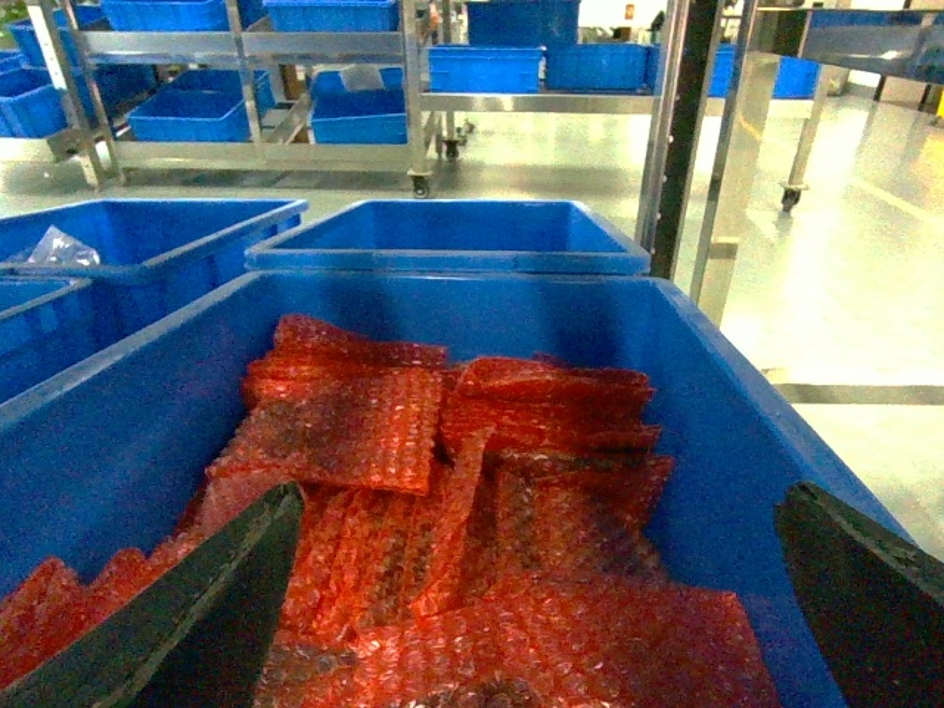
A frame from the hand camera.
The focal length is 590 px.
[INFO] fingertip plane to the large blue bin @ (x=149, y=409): 20.1 cm.
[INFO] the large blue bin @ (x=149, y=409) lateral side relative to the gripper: Left.
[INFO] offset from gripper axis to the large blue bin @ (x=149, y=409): Left 20.2 cm; down 12.0 cm.
